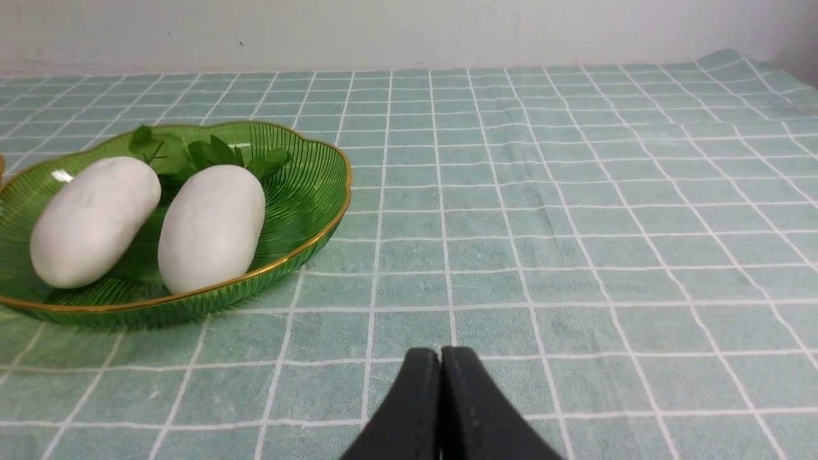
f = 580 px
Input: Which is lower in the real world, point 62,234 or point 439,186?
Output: Point 439,186.
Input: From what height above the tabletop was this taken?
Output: 23.1 centimetres.
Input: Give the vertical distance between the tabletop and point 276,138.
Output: 3.2 centimetres.
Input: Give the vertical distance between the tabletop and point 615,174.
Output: 0.0 centimetres.
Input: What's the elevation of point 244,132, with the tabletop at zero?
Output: 3.6 centimetres.
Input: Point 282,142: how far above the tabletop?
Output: 3.0 centimetres.
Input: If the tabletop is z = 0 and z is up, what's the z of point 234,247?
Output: 3.3 centimetres.
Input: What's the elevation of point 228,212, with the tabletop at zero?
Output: 4.6 centimetres.
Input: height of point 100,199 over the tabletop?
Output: 4.7 centimetres.
